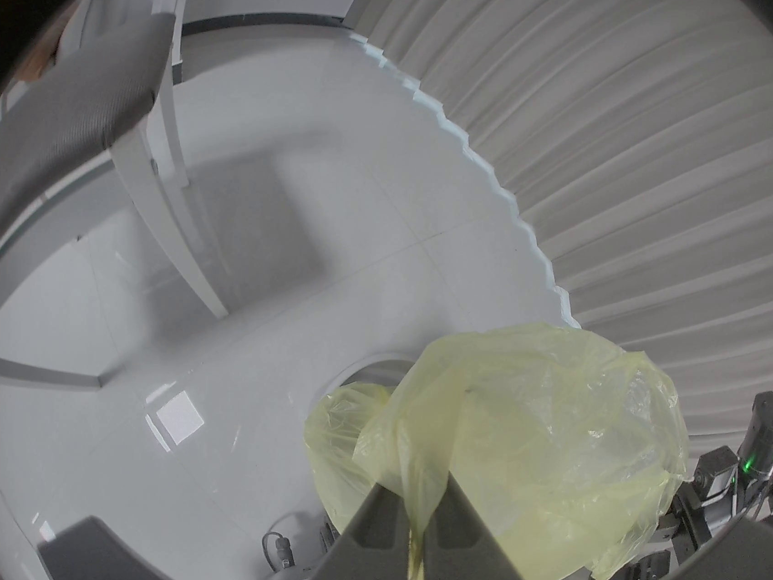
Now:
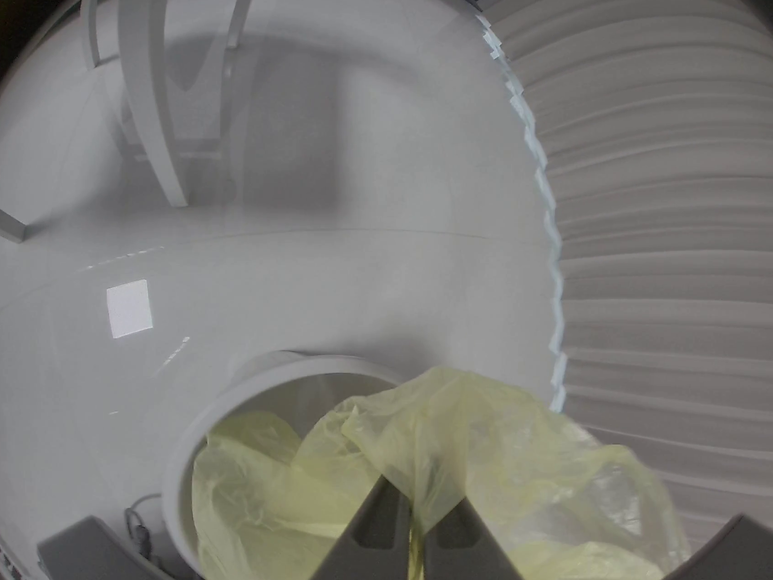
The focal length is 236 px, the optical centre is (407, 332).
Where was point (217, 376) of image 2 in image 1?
[298, 415]
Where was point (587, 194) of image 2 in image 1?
[514, 145]
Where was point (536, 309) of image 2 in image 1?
[516, 264]
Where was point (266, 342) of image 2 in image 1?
[321, 379]
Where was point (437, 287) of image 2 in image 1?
[422, 289]
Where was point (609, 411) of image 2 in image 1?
[624, 320]
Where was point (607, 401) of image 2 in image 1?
[618, 311]
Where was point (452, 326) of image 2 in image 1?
[447, 312]
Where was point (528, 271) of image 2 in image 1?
[494, 237]
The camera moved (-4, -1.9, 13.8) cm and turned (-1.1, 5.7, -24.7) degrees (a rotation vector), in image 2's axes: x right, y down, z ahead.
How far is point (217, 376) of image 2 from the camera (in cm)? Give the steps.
Match in image 1: (298, 415)
Lens distortion: too large to triangulate
Estimated depth ≈ 27.8 cm
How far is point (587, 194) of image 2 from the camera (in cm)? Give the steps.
Match in image 1: (514, 145)
Lens distortion: too large to triangulate
Estimated depth ≈ 79.2 cm
